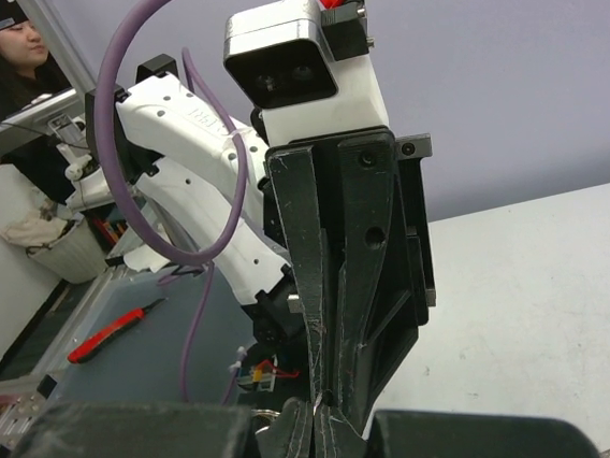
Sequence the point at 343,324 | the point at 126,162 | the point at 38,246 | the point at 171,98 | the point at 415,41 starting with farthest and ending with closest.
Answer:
the point at 38,246 > the point at 415,41 > the point at 126,162 > the point at 171,98 > the point at 343,324

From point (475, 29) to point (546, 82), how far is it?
142 mm

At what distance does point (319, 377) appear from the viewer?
15.2 cm

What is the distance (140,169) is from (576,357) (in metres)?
0.52

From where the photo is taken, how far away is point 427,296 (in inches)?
8.07

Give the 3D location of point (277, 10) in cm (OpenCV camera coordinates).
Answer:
(-1.1, -8.7, 16.7)

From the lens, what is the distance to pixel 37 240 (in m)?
2.41

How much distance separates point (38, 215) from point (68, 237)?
10.24 inches

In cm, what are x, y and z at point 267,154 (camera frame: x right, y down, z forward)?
(-1.6, -3.3, 18.6)

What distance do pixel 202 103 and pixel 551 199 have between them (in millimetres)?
584

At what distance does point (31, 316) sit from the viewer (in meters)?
2.42

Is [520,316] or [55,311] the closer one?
[520,316]

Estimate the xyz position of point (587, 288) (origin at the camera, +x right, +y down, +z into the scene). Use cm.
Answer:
(35.8, 7.5, 52.3)

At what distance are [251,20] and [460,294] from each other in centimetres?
51.5

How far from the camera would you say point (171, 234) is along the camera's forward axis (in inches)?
32.06

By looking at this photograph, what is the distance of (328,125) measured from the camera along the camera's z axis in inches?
7.49

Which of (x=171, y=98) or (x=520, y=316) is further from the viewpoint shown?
(x=520, y=316)

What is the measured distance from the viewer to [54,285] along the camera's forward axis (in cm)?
259.6

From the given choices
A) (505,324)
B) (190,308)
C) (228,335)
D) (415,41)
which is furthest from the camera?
(190,308)

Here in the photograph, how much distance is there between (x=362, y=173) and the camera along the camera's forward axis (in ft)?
0.56

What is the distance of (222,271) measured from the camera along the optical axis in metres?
0.51

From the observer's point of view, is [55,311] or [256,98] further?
[55,311]

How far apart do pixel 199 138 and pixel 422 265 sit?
23.3 centimetres
